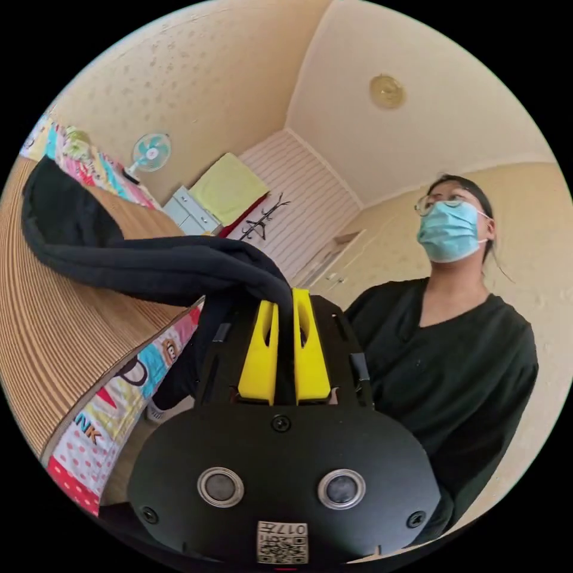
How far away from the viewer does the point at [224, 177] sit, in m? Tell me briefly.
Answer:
Somewhere near 2.11 meters.
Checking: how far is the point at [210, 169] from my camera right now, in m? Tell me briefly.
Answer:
Somewhere near 2.03 meters.
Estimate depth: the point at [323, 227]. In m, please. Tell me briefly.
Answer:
2.98 meters from the camera.
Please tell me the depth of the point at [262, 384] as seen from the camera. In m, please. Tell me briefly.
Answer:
Estimated at 0.06 meters.
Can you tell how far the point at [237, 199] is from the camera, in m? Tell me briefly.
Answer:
About 2.23 meters from the camera.
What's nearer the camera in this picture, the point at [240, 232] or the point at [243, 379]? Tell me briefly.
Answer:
I'd say the point at [243, 379].
